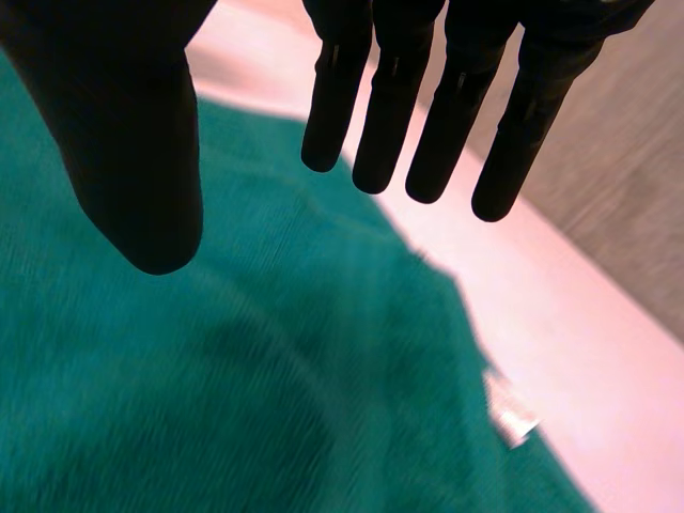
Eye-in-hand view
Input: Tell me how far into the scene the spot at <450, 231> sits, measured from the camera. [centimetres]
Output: 43.6
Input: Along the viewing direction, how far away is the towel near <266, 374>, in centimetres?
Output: 20.9
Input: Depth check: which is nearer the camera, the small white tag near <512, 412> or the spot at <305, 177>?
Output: small white tag near <512, 412>
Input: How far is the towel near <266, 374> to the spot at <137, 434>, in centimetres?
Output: 6.2
